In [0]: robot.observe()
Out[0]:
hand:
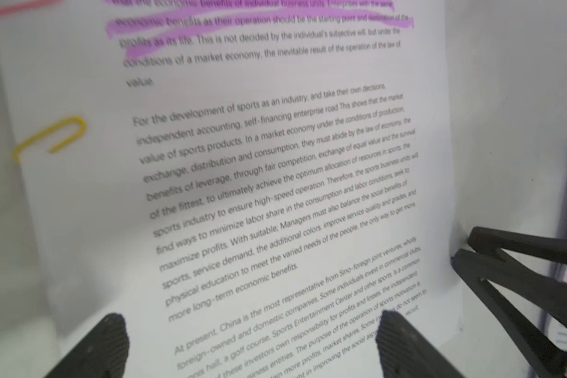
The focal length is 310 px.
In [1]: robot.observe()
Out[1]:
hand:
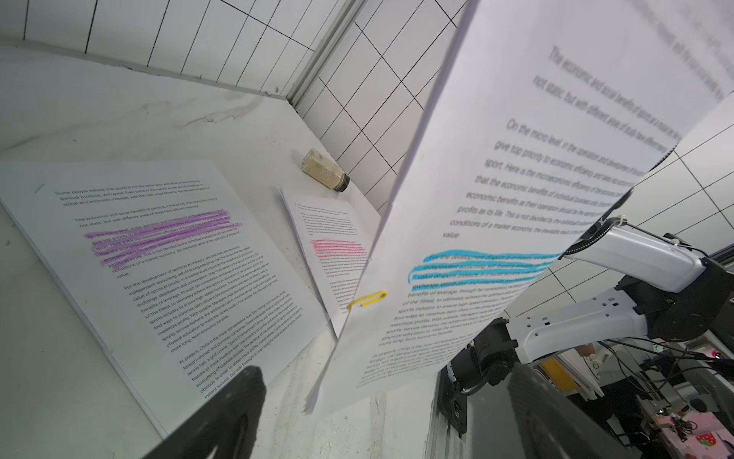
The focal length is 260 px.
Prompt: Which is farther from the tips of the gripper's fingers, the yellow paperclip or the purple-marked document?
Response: the purple-marked document

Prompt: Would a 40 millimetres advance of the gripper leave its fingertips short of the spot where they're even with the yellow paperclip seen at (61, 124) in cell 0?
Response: no

